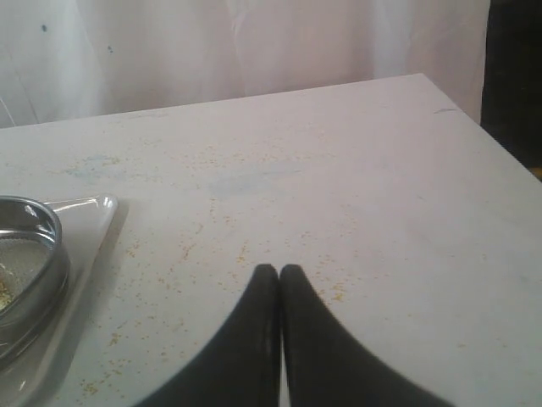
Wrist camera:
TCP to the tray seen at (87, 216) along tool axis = 0.314 metres
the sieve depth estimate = 0.405 metres
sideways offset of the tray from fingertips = left by 0.194 metres
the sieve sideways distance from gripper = left by 0.223 metres
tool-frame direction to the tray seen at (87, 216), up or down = down
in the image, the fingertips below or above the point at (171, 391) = above
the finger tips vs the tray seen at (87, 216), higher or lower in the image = lower
